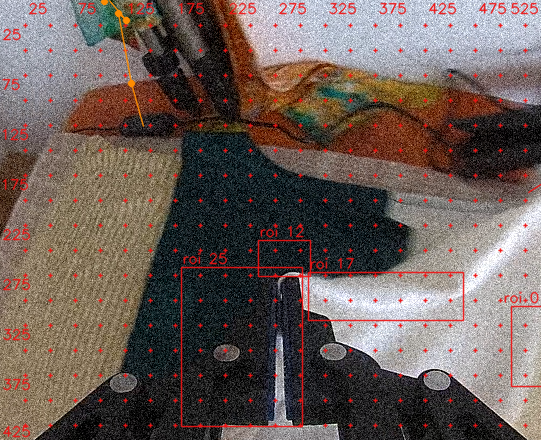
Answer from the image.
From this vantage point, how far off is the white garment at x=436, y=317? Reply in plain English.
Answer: I'd say 15 cm.
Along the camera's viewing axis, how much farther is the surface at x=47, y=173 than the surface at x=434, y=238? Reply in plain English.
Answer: It's 17 cm deeper.
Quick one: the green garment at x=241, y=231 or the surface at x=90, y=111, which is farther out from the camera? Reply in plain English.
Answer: That would be the surface at x=90, y=111.
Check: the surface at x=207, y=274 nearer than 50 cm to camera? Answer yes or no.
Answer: yes
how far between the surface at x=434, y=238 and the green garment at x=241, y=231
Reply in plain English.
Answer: I get 12 cm.
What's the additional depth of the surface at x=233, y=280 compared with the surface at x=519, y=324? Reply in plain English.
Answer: 6 cm farther.
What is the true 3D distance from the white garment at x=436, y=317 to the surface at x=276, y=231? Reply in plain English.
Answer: 11 cm
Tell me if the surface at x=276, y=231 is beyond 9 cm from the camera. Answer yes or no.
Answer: yes
